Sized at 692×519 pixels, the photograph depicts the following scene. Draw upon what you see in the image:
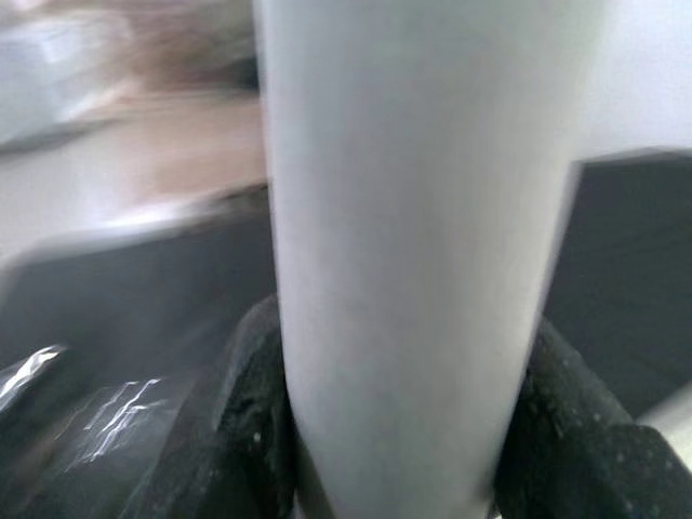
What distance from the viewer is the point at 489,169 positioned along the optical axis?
0.166ft

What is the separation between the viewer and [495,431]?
0.062m

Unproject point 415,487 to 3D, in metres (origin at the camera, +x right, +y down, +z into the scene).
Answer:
(0.009, 0.032, 0.060)

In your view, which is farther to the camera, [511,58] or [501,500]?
[501,500]

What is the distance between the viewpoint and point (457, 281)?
51 mm

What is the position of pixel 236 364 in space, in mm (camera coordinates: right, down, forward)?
(-16, 16, 63)

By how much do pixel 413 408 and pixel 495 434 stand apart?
16 mm

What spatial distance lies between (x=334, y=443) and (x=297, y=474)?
1.2 cm

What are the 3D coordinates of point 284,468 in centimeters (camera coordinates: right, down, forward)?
(-0.9, 3.1, 6.3)

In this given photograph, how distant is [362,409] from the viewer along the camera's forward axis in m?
0.056

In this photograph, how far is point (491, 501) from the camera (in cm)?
6.9

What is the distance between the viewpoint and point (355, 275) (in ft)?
0.170

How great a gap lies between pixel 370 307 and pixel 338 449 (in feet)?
0.073

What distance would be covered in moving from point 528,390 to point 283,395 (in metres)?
0.035

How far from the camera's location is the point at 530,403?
6.1 centimetres

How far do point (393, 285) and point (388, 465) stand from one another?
26 mm

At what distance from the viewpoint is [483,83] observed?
4.8cm

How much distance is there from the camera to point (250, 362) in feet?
0.209
